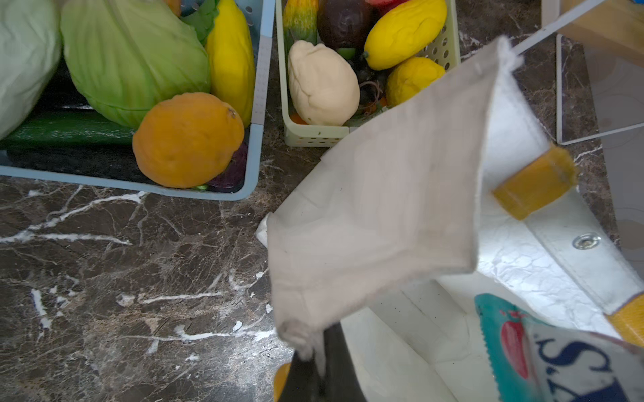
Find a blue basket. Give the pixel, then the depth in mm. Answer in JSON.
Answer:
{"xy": [257, 104], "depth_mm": 202}

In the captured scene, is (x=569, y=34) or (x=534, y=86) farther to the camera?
(x=534, y=86)

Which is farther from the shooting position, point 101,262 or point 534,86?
point 534,86

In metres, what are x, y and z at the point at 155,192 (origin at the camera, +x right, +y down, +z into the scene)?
(-0.132, -0.007, 0.181)

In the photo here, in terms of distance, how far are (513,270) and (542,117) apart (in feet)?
1.342

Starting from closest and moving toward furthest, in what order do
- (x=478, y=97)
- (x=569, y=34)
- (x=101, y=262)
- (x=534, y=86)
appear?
(x=478, y=97), (x=569, y=34), (x=101, y=262), (x=534, y=86)

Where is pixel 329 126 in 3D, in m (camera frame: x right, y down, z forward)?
(0.010, -0.068, 0.219)

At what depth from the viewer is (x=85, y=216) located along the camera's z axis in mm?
238

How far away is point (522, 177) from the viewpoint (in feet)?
0.403

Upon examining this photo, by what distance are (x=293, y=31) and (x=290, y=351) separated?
354mm

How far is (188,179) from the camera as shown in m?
0.177

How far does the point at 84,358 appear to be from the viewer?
23.0 cm

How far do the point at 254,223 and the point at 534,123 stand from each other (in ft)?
0.840

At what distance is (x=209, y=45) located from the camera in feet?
0.747

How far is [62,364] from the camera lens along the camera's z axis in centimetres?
22.5

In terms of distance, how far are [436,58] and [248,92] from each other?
241 mm

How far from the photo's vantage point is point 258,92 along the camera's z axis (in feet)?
0.668

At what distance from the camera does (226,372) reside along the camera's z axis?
259mm
